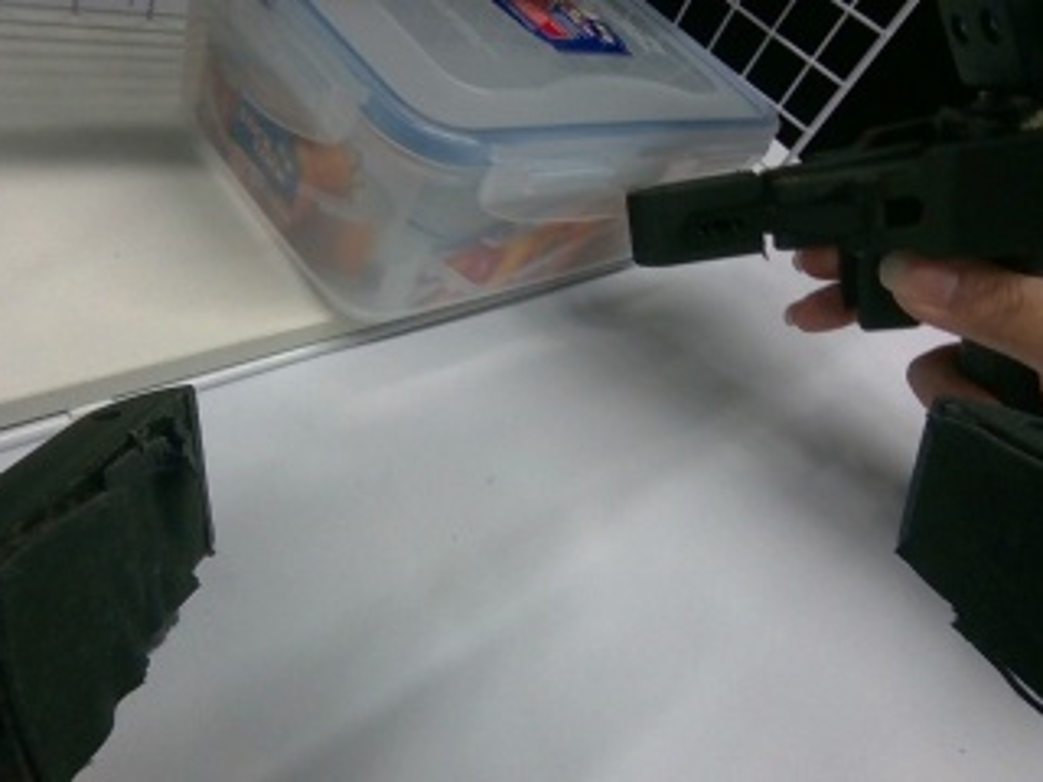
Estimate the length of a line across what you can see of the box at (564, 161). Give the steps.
True size ≈ 18.5 cm
Edges: (226, 161), (754, 161)
Size in pixels = 754 - 226 = 528 px
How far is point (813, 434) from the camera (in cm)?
29.5
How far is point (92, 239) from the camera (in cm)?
18.8
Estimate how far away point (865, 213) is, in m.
0.187
